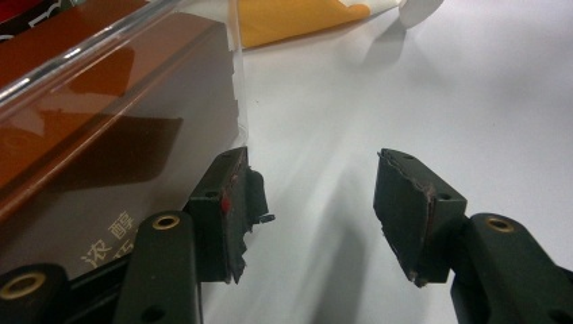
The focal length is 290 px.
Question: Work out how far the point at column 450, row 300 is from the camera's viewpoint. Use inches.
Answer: 4.0 in.

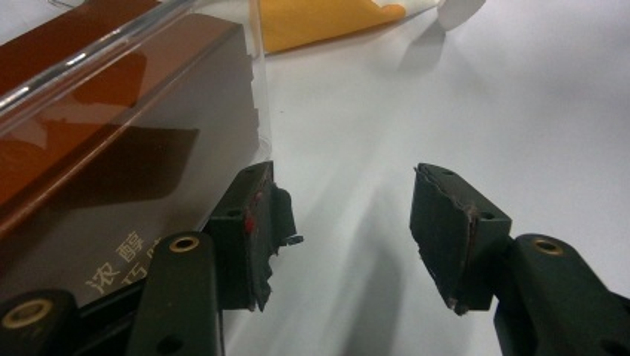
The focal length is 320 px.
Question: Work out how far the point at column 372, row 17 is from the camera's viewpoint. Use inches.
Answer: 7.3 in.

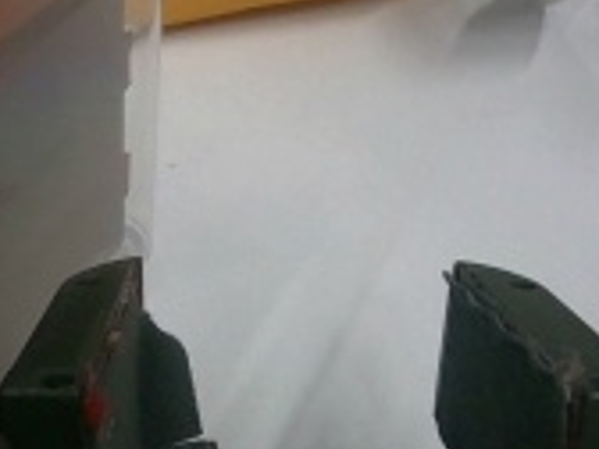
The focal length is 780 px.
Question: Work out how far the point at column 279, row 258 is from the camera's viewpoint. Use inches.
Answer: 6.0 in.

